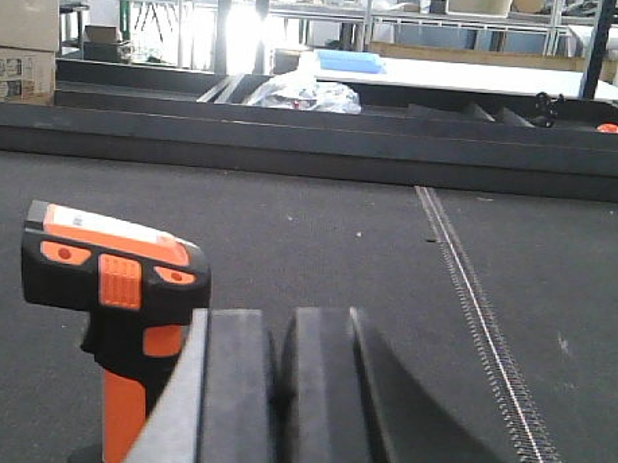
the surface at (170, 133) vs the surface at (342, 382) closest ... the surface at (342, 382)
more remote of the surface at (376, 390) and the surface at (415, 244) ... the surface at (415, 244)
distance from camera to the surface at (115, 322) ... 366 millimetres
